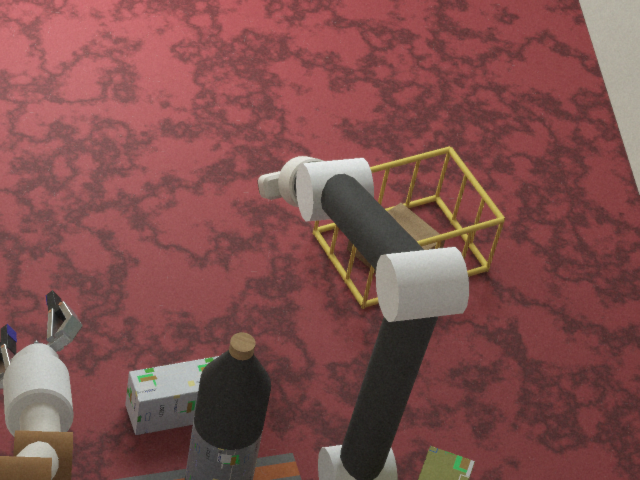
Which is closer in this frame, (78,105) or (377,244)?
(377,244)

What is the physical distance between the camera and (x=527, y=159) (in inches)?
113.64

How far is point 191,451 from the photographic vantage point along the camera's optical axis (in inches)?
88.97

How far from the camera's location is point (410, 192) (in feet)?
8.984

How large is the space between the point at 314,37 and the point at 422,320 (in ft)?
3.754

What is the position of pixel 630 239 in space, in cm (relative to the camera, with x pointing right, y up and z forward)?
(48.7, 0.1, 279.4)

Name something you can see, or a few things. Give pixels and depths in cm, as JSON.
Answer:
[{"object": "box", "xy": [164, 395], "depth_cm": 235.6}]

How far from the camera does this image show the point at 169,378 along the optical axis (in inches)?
93.56

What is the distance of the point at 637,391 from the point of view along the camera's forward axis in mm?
2579

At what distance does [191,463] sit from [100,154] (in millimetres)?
660

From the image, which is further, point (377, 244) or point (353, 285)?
point (353, 285)

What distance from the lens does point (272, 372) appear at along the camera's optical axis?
98.60 inches

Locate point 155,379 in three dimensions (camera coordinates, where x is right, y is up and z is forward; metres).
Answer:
(-0.219, -0.186, 2.372)

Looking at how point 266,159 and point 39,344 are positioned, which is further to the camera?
point 266,159

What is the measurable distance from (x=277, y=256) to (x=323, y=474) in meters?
0.485

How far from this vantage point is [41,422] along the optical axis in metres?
1.833

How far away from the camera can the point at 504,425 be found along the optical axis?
8.202ft

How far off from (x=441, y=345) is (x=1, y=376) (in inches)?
31.76
